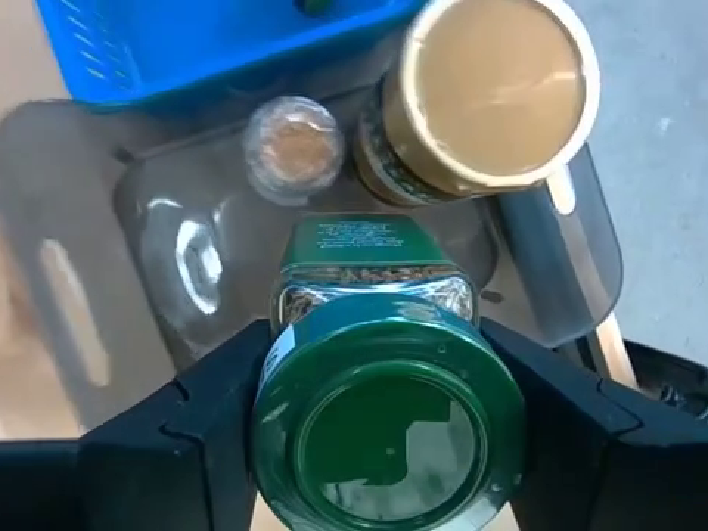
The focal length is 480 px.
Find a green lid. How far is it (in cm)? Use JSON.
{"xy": [387, 432], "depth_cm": 7.3}
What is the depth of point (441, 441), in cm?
7.4
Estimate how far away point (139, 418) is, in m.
0.064
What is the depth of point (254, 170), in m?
0.188
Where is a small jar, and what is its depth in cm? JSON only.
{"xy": [357, 252], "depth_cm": 10.6}
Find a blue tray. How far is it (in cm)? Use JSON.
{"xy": [170, 52], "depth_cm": 23.3}
